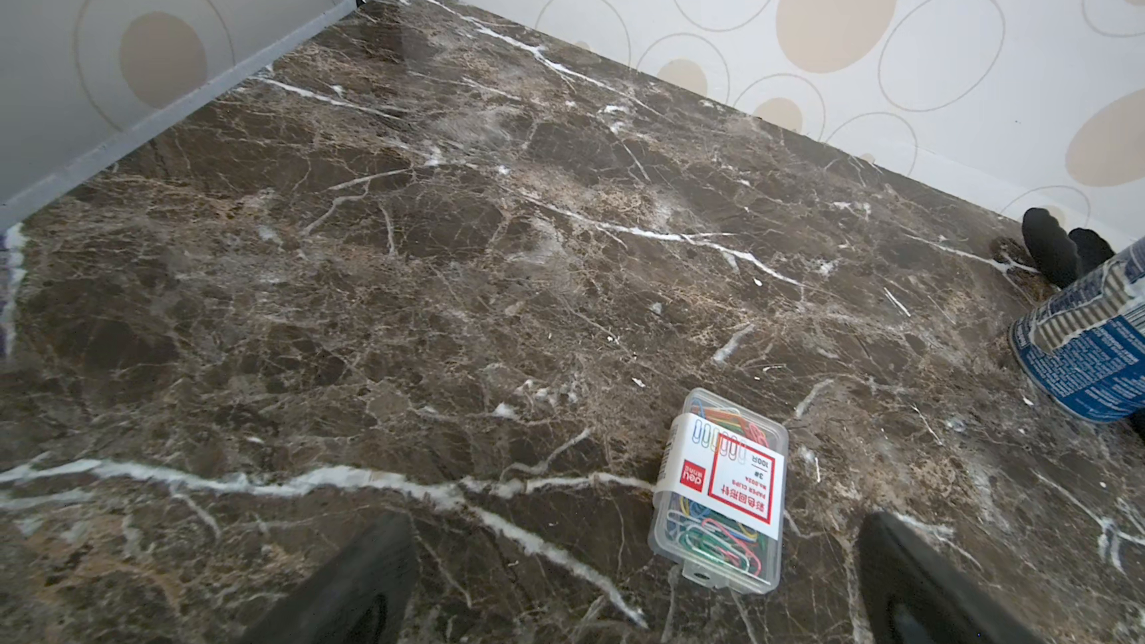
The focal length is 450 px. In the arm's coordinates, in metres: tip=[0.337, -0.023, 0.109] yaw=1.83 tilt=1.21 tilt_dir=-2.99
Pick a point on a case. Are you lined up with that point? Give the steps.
Case: at (723, 488)
Going straight down, the gripper lands at: (555, 612)
Offset right in the picture ≈ 0.061 m
Offset up in the picture ≈ 0.041 m
Picture right, in the arm's axes = (cos(yaw), sin(yaw)) = (cos(1.83), sin(1.83)) = (-0.256, 0.967)
Picture up, in the arm's axes = (-sin(yaw), cos(yaw)) = (-0.967, -0.256)
Move = offset right × picture right + offset up × picture up = 0.061 × (-0.256, 0.967) + 0.041 × (-0.967, -0.256) = (-0.055, 0.048) m
Goal = tip + move = (0.337, -0.023) + (-0.055, 0.048) = (0.282, 0.025) m
Length of the move = √((-0.055)² + 0.048²) = 0.073 m
Lined up (within 0.02 m)? 0.073 ≥ 0.02, so no
